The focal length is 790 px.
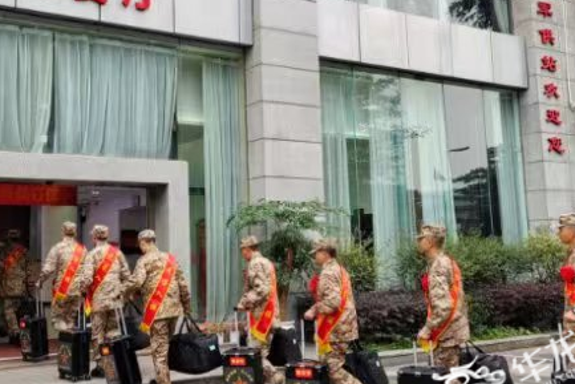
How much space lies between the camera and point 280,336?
8602 millimetres

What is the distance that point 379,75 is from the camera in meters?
15.3

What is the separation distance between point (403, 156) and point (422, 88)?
5.13ft

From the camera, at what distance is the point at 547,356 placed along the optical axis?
42.2 feet

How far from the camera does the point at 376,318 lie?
12.1 meters

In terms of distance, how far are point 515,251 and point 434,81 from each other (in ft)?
12.1

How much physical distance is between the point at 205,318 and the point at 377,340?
8.87 ft

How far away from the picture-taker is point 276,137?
1307 centimetres

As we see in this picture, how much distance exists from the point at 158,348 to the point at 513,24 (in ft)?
41.6

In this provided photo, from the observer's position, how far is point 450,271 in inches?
294

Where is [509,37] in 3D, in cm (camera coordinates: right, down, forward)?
(482, -338, 1748)

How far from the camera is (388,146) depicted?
15258mm

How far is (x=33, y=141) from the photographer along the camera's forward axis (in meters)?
11.1

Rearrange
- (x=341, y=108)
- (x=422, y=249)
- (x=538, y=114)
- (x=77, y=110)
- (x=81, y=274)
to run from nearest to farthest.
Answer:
(x=422, y=249)
(x=81, y=274)
(x=77, y=110)
(x=341, y=108)
(x=538, y=114)

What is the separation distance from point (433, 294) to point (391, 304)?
16.3 ft

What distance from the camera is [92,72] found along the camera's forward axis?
1181 cm

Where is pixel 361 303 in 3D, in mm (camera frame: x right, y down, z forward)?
(1114, 1682, 12260)

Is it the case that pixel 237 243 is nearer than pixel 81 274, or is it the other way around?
pixel 81 274

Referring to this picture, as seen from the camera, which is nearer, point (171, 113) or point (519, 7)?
point (171, 113)

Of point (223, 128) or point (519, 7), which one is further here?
point (519, 7)

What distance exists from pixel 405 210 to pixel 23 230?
9.25 meters

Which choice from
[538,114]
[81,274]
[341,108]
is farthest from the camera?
[538,114]

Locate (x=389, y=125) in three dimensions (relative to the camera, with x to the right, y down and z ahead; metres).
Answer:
(1.96, -1.29, 15.33)
